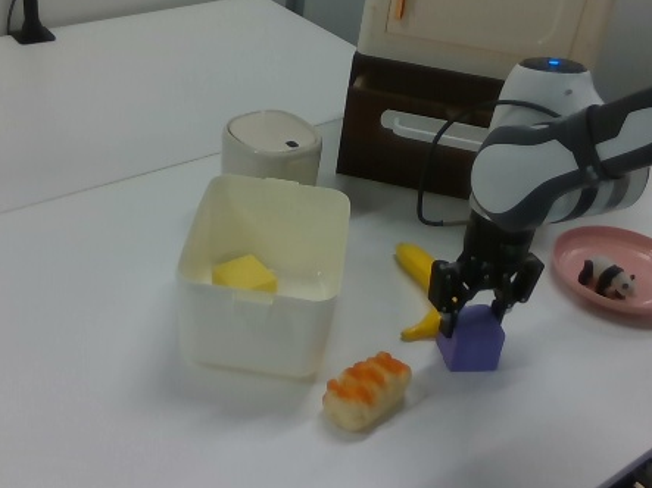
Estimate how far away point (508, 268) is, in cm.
105.3
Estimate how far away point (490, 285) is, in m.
1.059
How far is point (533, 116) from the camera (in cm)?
91.4
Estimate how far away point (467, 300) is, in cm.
105.1
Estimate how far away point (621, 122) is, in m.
0.733
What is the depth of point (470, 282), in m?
1.046
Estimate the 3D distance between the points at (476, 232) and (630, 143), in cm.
30.1
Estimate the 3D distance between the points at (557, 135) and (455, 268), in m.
0.283
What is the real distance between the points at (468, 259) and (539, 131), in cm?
25.5
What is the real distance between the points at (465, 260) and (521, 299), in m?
0.108
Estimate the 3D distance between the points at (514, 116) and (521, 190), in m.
0.137
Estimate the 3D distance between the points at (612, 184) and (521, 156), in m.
0.107
